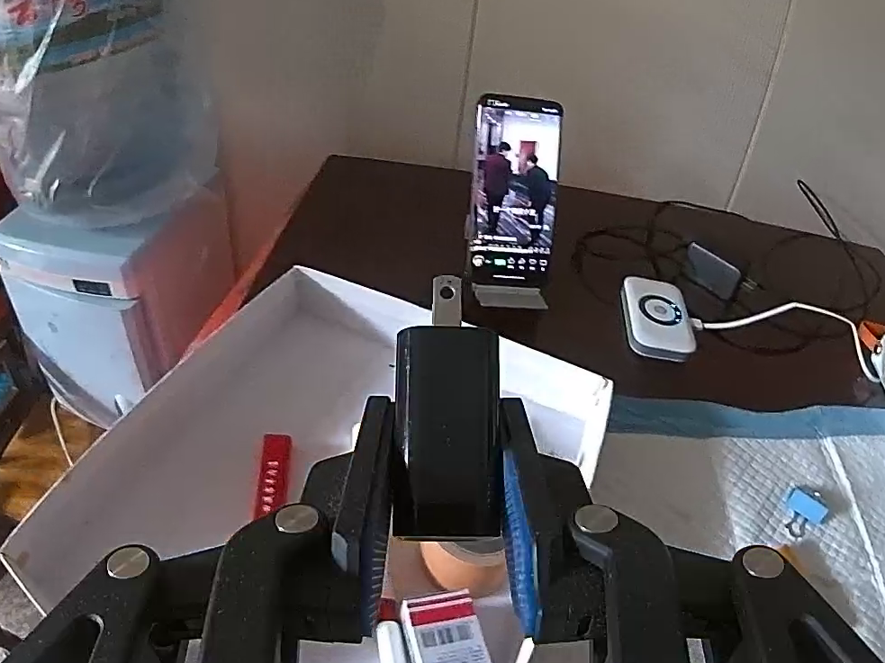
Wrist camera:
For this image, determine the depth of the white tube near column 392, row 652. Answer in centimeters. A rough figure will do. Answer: Estimated at 23 cm.
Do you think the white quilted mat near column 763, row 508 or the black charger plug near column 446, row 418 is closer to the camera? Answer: That would be the black charger plug.
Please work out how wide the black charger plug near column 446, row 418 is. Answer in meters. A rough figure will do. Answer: Maybe 0.02 m.
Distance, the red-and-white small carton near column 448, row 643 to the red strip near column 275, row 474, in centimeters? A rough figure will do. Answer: They're about 14 cm apart.
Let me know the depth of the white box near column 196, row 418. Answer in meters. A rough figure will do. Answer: Estimated at 0.33 m.
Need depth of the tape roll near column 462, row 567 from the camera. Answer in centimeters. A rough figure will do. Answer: Close to 24 cm.
